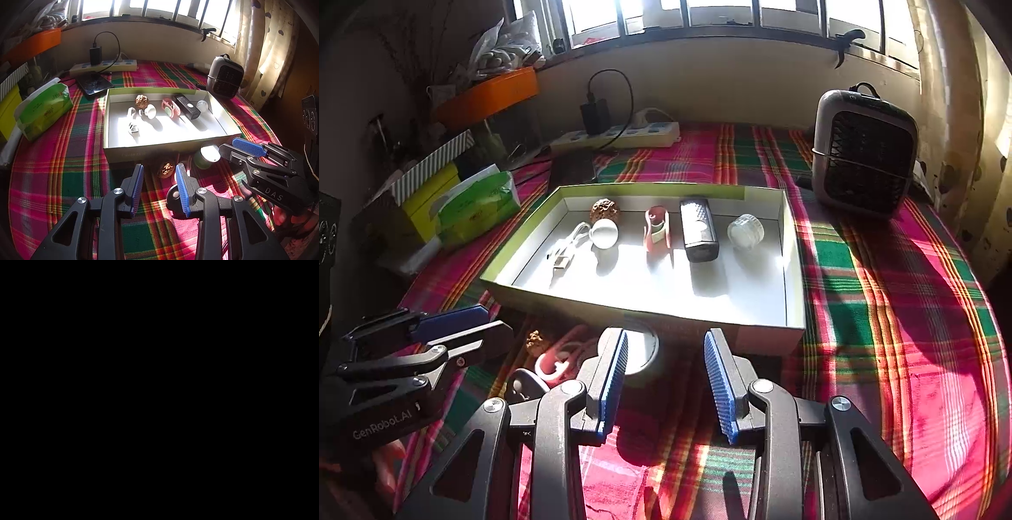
- Depth of the pink clip near [171, 109] from the viewer (centimetres)? A rough figure will do. Number only.
= 24
- Depth of the white knob near [150, 113] from the viewer (centimetres)? A rough figure will do. Number only.
= 22
- Depth of the small grey fan heater near [224, 77] from the viewer (centimetres)? A rough figure will do. Number only.
= 30
- Depth of the spot at pixel [195, 227] from the viewer (centimetres)? A rough figure will do. Number only.
= 12
- Depth of the green-and-white round container near [207, 155] from the viewer (centimetres)? A rough figure will do. Number only.
= 16
- Depth of the phone near [95, 85] from the viewer (centimetres)? A rough figure will do. Number only.
= 27
